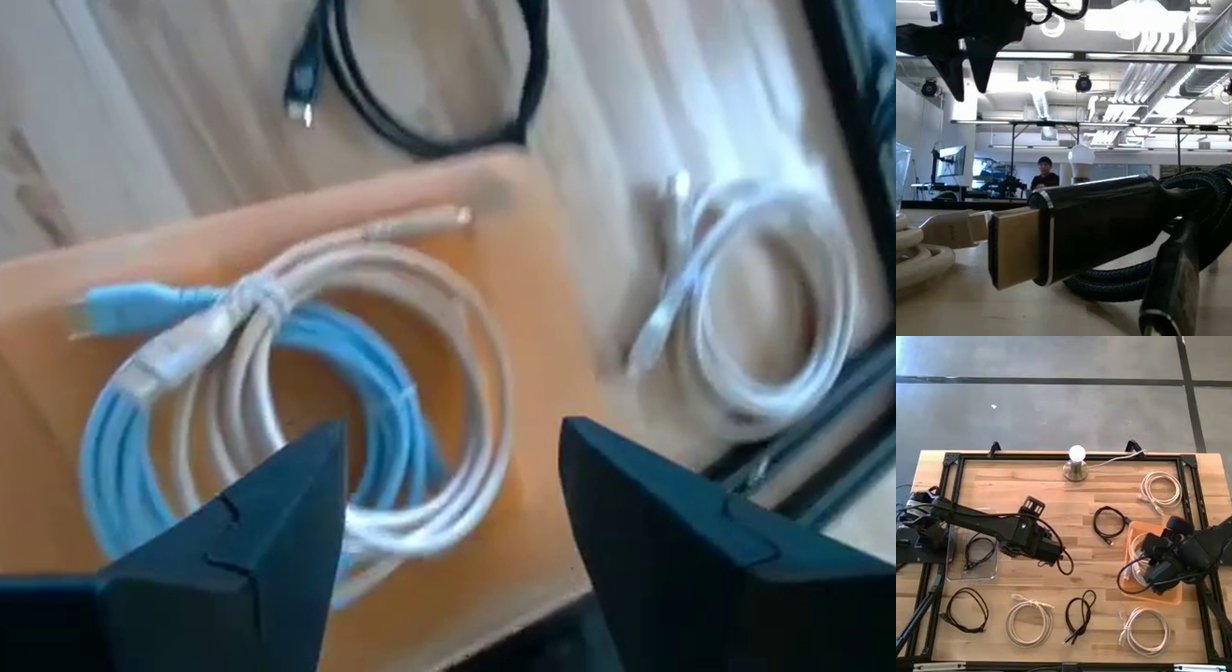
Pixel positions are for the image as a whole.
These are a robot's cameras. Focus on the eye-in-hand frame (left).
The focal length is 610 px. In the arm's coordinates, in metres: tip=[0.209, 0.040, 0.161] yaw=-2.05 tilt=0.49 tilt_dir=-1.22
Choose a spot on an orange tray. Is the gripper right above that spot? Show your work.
Orange tray: at (3, 320)
Where the gripper would land: (297, 374)
Gap right in the picture ≈ -0.117 m
Gap up in the picture ≈ 0.024 m
Picture right, in the arm's axes = (cos(yaw), sin(yaw)) = (cos(-2.05), sin(-2.05)) = (-0.461, -0.887)
Picture up, in the arm's axes = (-sin(yaw), cos(yaw)) = (0.887, -0.461)
Move = gap right × picture right + gap up × picture up = -0.117 × (-0.461, -0.887) + 0.024 × (0.887, -0.461) = (0.075, 0.093) m
New position = tip + move = (0.209, 0.040) + (0.075, 0.093) = (0.284, 0.133) m
Length of the move = √(0.075² + 0.093²) = 0.119 m
Lined up (within 0.02 m)? 0.119 ≥ 0.02, so no
